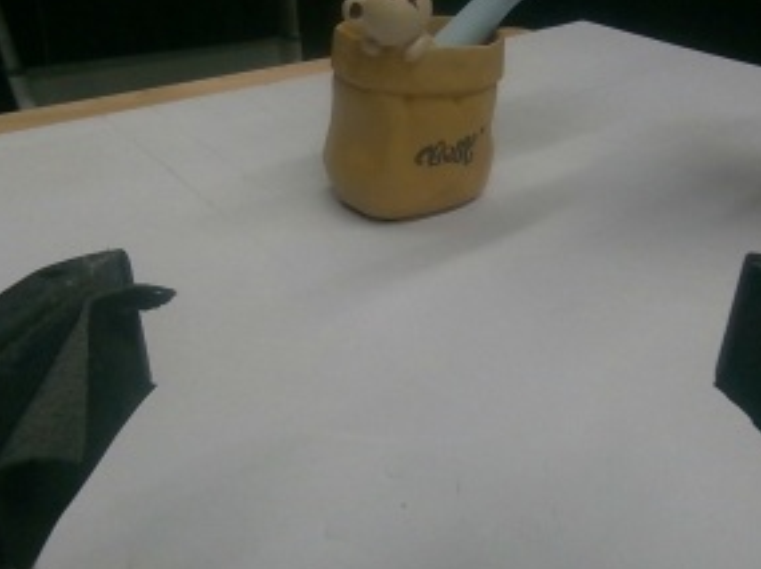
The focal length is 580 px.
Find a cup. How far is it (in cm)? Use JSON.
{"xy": [409, 142], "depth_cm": 35.4}
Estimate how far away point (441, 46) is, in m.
0.336
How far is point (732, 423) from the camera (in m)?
0.247
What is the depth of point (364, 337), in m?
0.276
